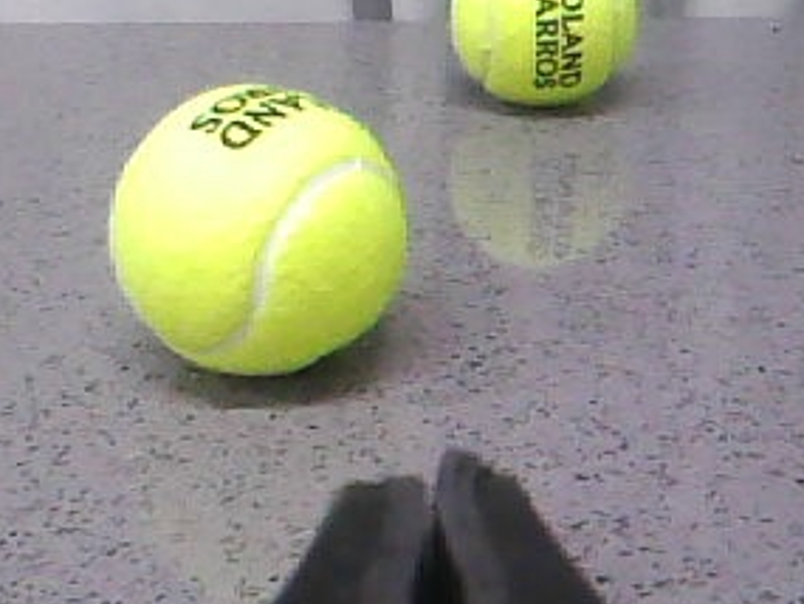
How much distance separates the camera from the tennis ball at (258, 213)? -> About 29.7 cm.
How about the tennis ball at (258, 213), does it exceed 9 cm across? (yes/no) -> no
